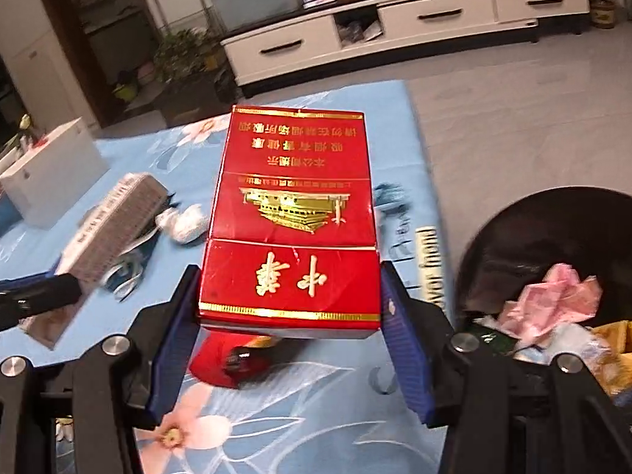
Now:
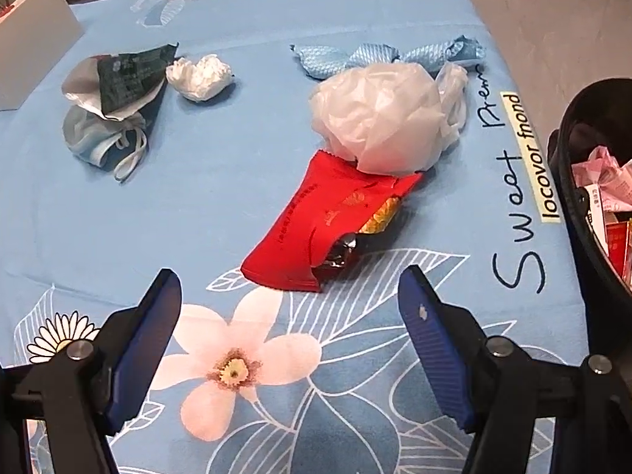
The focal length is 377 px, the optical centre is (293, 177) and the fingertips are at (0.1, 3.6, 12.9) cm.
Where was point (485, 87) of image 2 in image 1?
[405, 226]
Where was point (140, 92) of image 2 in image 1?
[140, 233]
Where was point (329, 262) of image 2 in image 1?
[233, 366]
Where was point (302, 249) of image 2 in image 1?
[216, 355]
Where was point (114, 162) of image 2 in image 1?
[115, 285]
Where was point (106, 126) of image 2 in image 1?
[112, 257]
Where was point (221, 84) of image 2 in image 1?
[199, 231]
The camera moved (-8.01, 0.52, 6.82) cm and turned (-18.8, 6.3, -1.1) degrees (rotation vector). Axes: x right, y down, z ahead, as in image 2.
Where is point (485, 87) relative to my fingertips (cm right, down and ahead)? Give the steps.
Same point in image 1: (405, 226)
Lens distortion: too large to triangulate
Depth ≈ 24.5 cm
Right of the camera ≈ 14.1 cm
Down from the camera ≈ -6.6 cm
Offset = (right, down, depth) - fingertips = (14.1, -6.6, 24.5) - (0.1, 3.6, 12.9) = (14.0, -10.2, 11.6) cm
Is that point where the fingertips would close? no
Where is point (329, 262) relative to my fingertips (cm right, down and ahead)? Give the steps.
Same point in image 1: (233, 366)
Lens distortion: large, but it mostly cancels out here
Without the rotation = (233, 366) rotated by (18.8, -6.3, 1.1) degrees = (195, 230)
Parallax in x = 195 - 329 = -134 px
Pixels from centre = 195 - 293 = -98 px
Depth = (focal length × move right - pixels from centre × move ahead) / parallax = (377 × (-8.01) - (-98) × 6.82) / (-134) = (-3019.77 - (-668.36)) / (-134) = -2351.41 / (-134) = 17.5 cm
Right of the camera = (x - centre x) × depth / focal length = (329 - 293) × 17.5 / 377 = 1.7 cm
Down from the camera = (y - centre y) × depth / focal length = (262 - 177) × 17.5 / 377 = 3.9 cm
Offset = (right, down, depth) - fingertips = (1.7, 3.9, 17.5) - (0.1, 3.6, 12.9) = (1.6, 0.3, 4.6) cm
Is that point where the fingertips would close? no
